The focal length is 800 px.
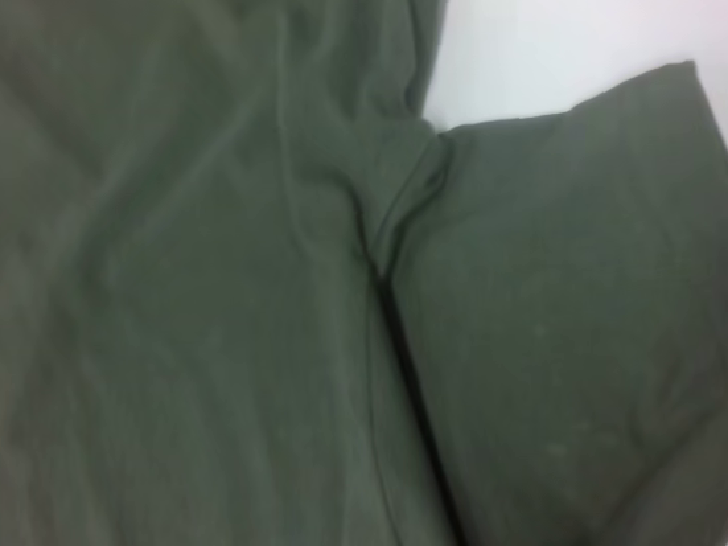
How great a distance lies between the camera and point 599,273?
22.6cm

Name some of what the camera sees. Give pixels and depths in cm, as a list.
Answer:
- sleeve [575, 332]: 22.5 cm

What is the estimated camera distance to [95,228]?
301 millimetres

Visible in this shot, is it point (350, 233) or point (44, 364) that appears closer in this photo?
point (350, 233)

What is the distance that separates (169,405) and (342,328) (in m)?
0.067

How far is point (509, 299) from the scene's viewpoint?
0.233 meters

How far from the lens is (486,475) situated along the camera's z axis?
22.0cm

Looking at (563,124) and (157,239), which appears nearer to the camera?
(563,124)

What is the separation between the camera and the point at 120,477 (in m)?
0.264

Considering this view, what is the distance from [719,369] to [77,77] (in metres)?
0.262

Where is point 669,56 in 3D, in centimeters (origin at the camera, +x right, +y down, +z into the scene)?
(8.9, -6.3, 23.7)

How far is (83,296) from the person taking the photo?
0.293m

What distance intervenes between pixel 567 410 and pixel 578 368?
0.012 m

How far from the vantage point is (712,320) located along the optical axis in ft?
0.689

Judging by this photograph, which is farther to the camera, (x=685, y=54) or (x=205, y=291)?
(x=205, y=291)

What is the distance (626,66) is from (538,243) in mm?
61

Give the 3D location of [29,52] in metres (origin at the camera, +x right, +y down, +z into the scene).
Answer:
(-0.142, -0.094, 0.344)

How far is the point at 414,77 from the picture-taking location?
10.28 inches
